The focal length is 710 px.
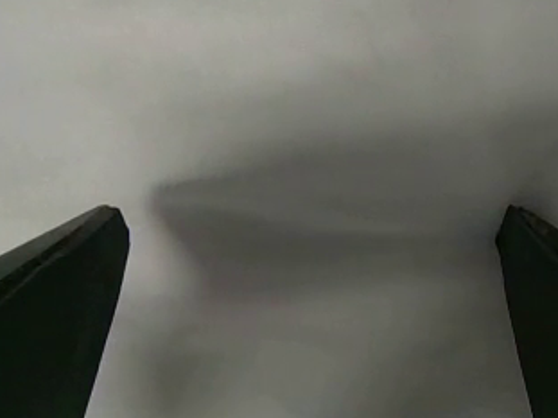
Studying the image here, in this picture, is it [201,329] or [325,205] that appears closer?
[325,205]

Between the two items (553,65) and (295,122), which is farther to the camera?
(295,122)

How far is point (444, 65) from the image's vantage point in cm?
13.4

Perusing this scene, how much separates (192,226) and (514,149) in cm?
7.6

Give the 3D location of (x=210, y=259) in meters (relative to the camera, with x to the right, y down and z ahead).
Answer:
(-0.016, 0.012, 0.171)

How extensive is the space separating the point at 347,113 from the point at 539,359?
6.0 centimetres

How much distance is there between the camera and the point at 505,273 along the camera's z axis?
150 millimetres

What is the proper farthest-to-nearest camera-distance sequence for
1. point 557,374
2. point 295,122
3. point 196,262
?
point 196,262 > point 295,122 > point 557,374

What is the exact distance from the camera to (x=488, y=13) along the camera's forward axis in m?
0.127

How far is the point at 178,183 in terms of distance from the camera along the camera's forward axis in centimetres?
16.4

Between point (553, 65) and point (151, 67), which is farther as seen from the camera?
point (151, 67)

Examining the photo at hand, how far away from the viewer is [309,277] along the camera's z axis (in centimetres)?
16.5

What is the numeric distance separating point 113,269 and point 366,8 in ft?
0.241

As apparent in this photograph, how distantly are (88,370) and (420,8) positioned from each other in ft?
0.302

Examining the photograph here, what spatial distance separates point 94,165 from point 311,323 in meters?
0.063

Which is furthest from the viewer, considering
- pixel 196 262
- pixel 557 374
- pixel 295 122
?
pixel 196 262

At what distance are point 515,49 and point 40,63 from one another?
0.104 m

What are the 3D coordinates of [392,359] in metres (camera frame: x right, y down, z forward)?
(0.027, 0.036, 0.168)

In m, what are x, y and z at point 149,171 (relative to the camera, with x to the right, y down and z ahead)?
(-0.029, -0.009, 0.165)

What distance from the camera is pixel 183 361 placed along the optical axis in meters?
0.188

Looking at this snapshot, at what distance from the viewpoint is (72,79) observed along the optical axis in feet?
0.525

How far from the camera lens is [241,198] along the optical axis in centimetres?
16.1

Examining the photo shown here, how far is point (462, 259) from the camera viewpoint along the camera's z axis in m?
0.151
